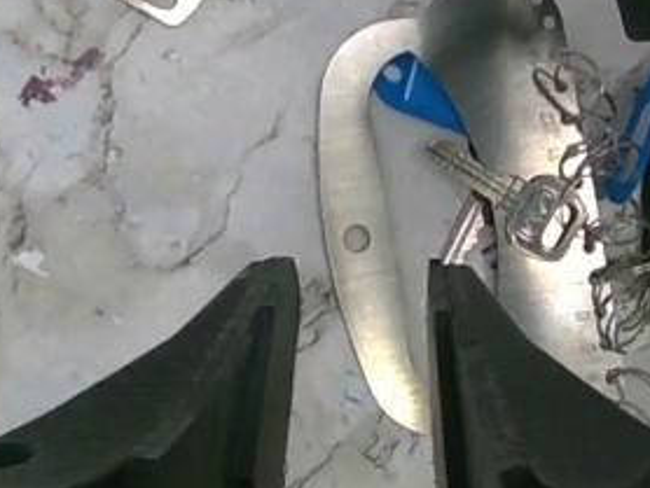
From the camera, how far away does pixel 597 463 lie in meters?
0.07

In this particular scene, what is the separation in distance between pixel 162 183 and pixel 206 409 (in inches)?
7.02

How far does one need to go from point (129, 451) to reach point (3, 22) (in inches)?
8.15

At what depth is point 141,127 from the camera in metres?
0.26

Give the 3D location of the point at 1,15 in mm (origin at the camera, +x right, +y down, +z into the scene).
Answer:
(-89, -63, 255)

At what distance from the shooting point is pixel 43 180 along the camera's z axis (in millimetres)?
255

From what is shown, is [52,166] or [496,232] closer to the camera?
[52,166]

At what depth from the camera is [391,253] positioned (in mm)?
273

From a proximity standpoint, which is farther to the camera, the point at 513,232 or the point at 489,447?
the point at 513,232

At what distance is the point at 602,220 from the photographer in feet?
0.94

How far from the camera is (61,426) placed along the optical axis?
86mm

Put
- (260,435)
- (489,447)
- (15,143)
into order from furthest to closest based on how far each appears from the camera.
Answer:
(15,143), (260,435), (489,447)

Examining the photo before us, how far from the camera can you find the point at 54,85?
0.843 ft

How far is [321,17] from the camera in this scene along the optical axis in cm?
27.2

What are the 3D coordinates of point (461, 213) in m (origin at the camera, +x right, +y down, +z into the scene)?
(0.042, -0.010, 0.278)

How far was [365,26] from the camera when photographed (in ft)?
0.90

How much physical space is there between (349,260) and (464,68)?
0.07 meters

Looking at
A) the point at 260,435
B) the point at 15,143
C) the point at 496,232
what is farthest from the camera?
the point at 496,232

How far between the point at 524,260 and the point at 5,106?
0.16 metres

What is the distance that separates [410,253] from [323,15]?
0.08 m

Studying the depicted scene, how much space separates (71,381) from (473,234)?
12.2 cm

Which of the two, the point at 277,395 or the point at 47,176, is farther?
the point at 47,176

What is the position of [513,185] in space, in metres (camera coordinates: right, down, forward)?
(0.058, -0.018, 0.280)
